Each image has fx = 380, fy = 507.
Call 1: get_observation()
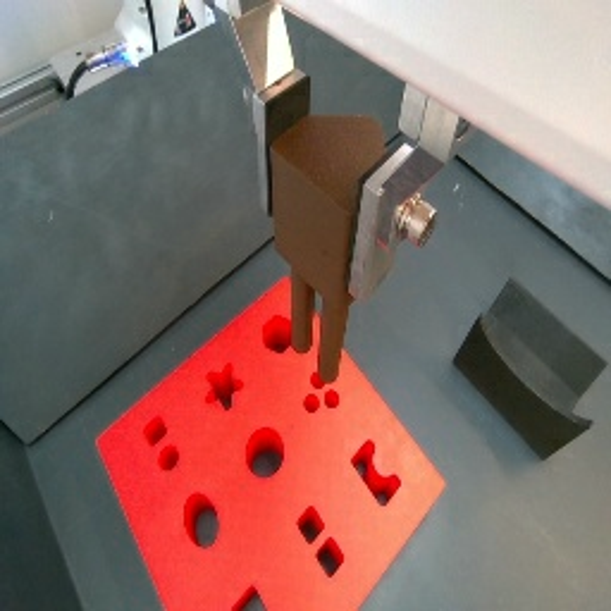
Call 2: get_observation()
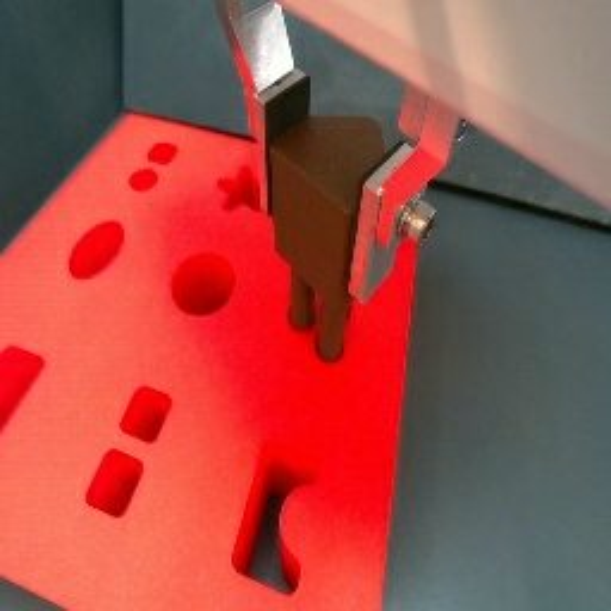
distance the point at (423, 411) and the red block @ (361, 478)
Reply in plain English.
About 8.9 centimeters, straight-line.
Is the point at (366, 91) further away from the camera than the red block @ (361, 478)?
yes
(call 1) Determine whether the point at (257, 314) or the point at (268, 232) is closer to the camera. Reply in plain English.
That's the point at (257, 314).
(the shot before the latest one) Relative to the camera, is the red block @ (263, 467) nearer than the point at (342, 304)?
no
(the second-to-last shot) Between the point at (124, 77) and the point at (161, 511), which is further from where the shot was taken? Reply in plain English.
the point at (124, 77)
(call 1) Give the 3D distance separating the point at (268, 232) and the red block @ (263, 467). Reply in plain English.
About 23.5 centimeters, straight-line.
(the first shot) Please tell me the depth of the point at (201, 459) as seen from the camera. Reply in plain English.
It's about 34.1 centimeters away.
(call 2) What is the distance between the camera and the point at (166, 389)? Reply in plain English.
Its depth is about 17.6 centimeters.
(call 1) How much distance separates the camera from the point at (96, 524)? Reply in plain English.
Roughly 36.2 centimeters from the viewpoint.
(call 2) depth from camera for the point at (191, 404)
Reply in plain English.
It's roughly 17.3 centimeters from the lens.
